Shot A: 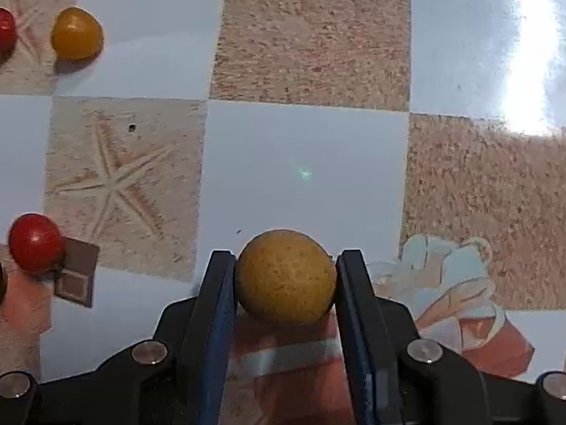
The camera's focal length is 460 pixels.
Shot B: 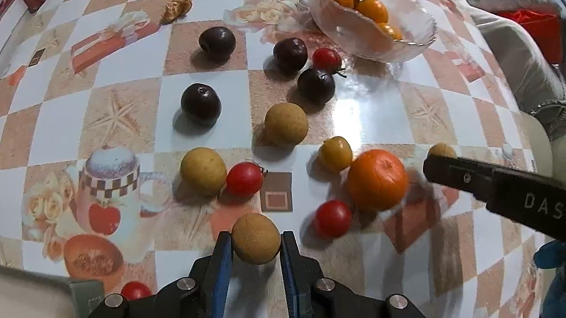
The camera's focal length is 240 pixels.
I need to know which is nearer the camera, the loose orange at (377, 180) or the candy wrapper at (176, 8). loose orange
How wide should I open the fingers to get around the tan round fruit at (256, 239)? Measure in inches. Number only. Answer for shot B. 1
